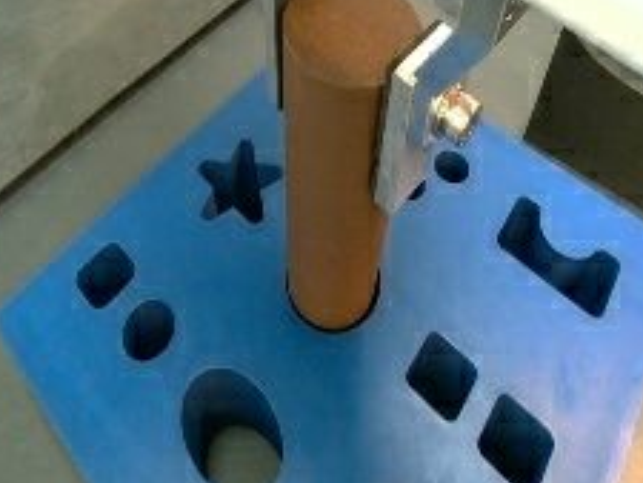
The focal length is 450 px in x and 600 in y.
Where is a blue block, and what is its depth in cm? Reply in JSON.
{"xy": [478, 424], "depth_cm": 17.3}
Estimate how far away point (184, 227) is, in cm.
22.1
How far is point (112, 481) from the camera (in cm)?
16.4
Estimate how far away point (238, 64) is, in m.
0.36
